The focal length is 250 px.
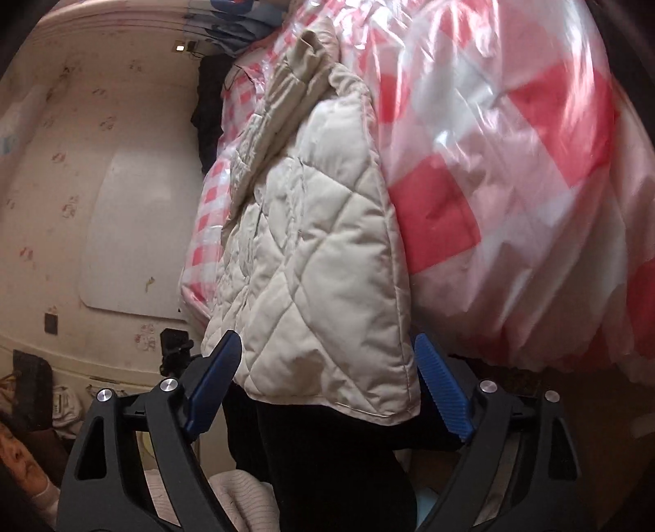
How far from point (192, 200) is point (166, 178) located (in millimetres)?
187

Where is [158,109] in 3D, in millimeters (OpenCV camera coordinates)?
(-958, -894, 993)

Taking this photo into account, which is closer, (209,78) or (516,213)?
(516,213)

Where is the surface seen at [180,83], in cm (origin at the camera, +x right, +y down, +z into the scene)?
(-91.0, -114.3, 106.6)

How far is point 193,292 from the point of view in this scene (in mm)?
698

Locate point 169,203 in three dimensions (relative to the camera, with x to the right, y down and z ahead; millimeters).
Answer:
(-743, -298, 1009)

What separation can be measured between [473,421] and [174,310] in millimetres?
1178

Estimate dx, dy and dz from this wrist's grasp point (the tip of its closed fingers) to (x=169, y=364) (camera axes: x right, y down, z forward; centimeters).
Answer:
(-40.5, 21.9, 39.7)

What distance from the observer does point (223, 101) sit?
3.001 feet

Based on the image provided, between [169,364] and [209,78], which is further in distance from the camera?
[209,78]

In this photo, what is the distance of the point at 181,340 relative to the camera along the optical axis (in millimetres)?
529

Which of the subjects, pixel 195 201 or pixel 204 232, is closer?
pixel 204 232

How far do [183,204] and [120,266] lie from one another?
429 millimetres

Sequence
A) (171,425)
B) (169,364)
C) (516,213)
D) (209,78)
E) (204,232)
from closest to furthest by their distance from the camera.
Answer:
1. (171,425)
2. (516,213)
3. (169,364)
4. (204,232)
5. (209,78)

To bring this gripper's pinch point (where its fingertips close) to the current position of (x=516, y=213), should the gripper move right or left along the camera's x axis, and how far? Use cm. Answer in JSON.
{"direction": "right", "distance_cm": 9.1}

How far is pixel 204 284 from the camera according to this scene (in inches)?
26.66

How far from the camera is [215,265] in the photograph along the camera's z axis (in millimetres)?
693

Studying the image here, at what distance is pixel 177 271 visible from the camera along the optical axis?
39.54 inches

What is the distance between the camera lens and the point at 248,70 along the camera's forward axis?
0.775 m

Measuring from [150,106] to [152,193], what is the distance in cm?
60.4

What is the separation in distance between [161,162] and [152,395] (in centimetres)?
133.8

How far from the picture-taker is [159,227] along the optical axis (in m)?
0.973

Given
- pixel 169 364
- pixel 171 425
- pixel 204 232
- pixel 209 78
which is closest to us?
pixel 171 425

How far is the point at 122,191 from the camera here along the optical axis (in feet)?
2.893

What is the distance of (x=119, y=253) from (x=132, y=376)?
0.563 m

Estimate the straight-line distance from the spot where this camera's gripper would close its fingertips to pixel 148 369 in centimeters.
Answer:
117.4

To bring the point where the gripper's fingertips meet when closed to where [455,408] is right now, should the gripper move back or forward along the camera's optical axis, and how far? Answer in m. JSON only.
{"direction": "back", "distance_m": 0.058}
